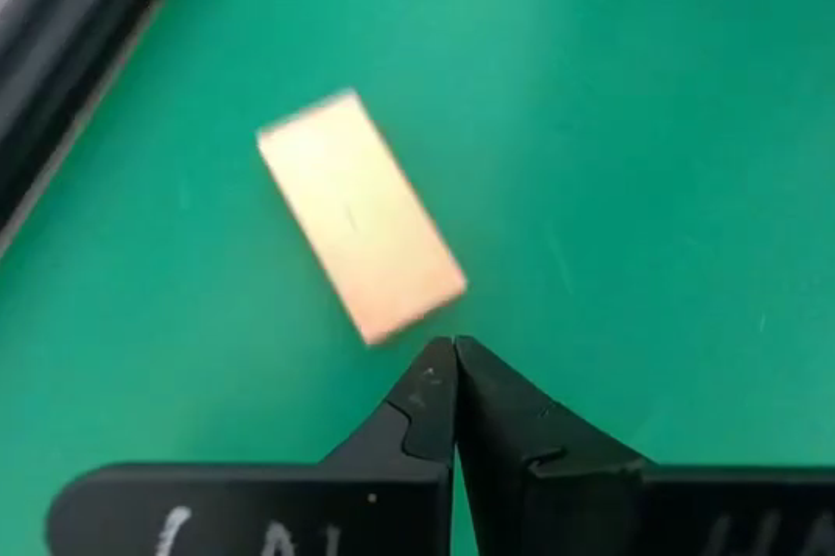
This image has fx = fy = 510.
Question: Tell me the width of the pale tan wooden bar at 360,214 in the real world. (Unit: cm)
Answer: I'd say 2.9cm.

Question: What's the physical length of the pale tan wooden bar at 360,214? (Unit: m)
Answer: Around 0.064m long.

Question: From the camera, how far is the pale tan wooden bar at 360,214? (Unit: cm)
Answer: 13.0cm from the camera.

